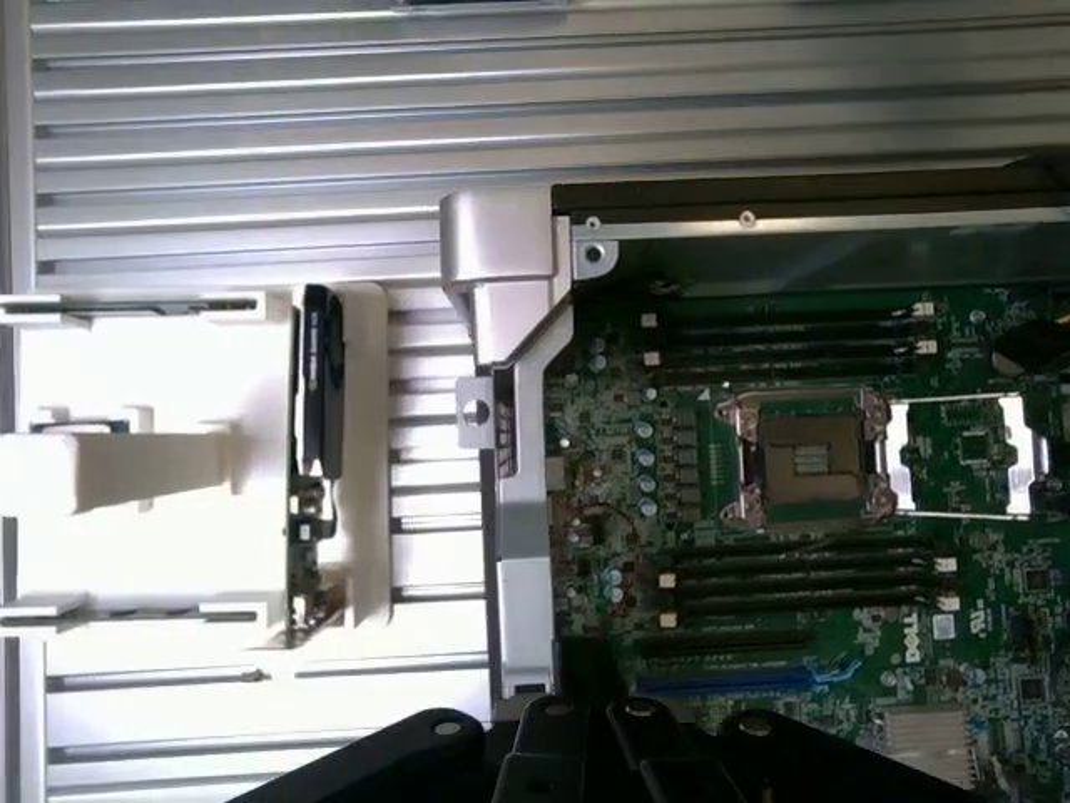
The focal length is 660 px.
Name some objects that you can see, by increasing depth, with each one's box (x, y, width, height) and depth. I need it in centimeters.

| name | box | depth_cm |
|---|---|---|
| black plastic part | [552, 162, 513, 62] | 21.3 |
| black plastic part | [301, 284, 43, 196] | 30.5 |
| black plastic part | [991, 320, 79, 55] | 35.4 |
| black plastic part | [634, 629, 179, 30] | 35.6 |
| green computer motherboard | [545, 284, 525, 517] | 35.9 |
| open computer chassis | [441, 161, 629, 639] | 36.0 |
| black plastic part | [649, 355, 267, 31] | 36.3 |

